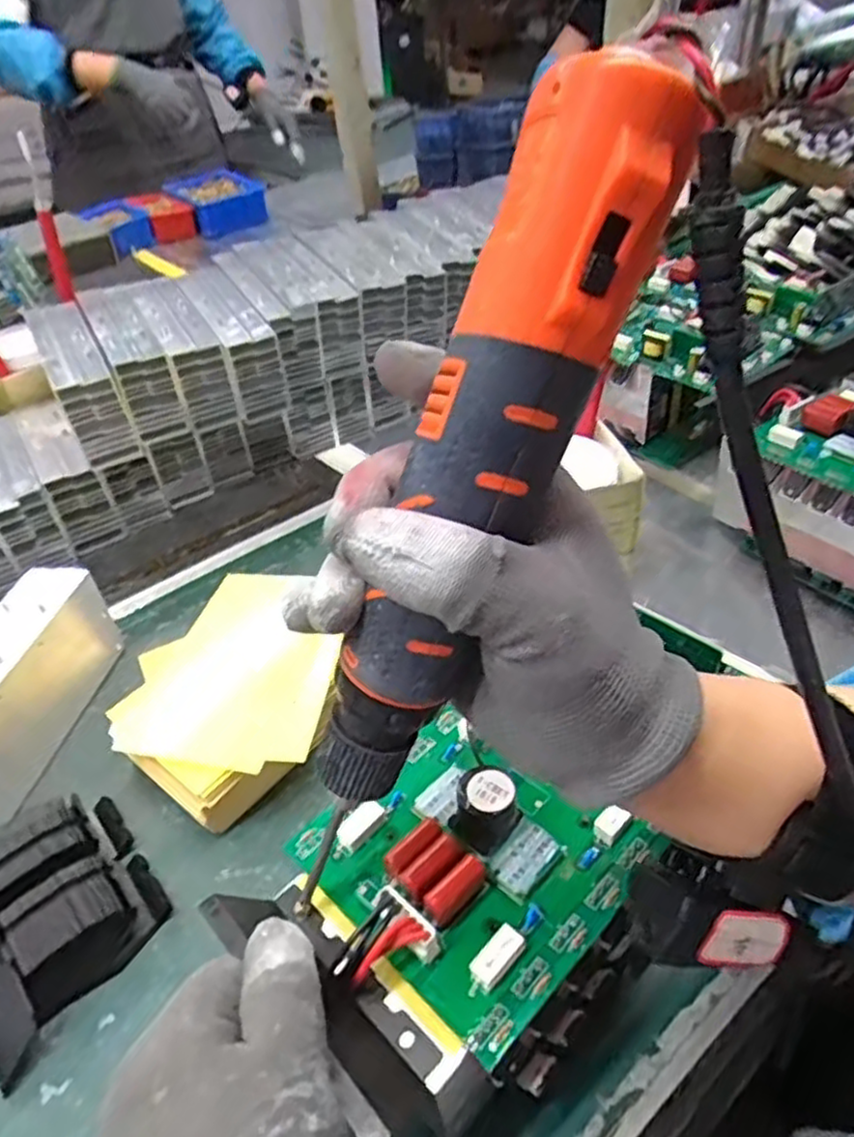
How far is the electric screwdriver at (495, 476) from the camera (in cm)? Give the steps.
Edges: (599, 53), (301, 914)
Physical span across the line of sight ≈ 25.9 cm
Apparent span = √((599 - 301)² + (914 - 53)²) = 911 px
Focal length ≈ 730 px
Depth = focal length × physical span / apparent span = 730 × 25.9 / 911 = 20.8 cm
